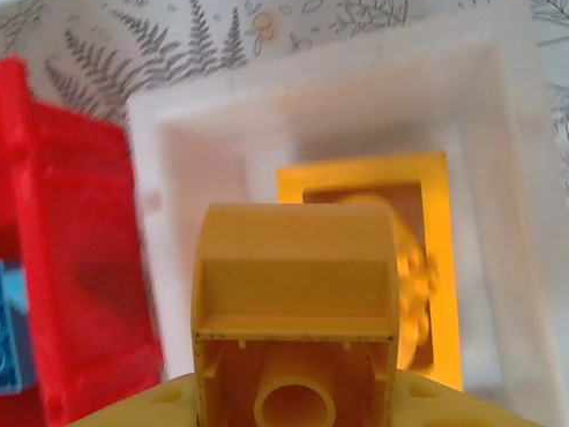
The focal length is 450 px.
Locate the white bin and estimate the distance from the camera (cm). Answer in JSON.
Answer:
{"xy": [514, 75], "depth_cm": 11.9}

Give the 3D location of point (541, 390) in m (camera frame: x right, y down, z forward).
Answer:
(0.076, 0.052, 0.130)

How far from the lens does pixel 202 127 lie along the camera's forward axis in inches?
5.91

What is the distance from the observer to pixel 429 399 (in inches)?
3.00

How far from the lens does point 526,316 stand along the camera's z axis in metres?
0.13

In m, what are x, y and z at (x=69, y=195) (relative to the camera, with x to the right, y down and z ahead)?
(-0.082, -0.007, 0.172)

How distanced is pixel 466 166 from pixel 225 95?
111 mm

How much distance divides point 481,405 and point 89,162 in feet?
0.54

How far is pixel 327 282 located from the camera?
0.225 ft

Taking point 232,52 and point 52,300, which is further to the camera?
point 232,52

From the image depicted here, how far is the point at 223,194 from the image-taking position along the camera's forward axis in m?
0.18

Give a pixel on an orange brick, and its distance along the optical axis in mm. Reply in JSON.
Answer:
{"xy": [294, 294], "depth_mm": 69}

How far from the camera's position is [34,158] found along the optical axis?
155mm

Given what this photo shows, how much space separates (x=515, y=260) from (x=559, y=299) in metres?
0.02

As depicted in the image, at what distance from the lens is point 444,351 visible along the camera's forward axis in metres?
0.16

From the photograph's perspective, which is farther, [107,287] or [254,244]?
[107,287]

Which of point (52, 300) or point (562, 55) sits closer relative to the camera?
point (52, 300)

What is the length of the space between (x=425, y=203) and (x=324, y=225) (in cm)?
10.0

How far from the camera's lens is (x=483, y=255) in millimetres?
190
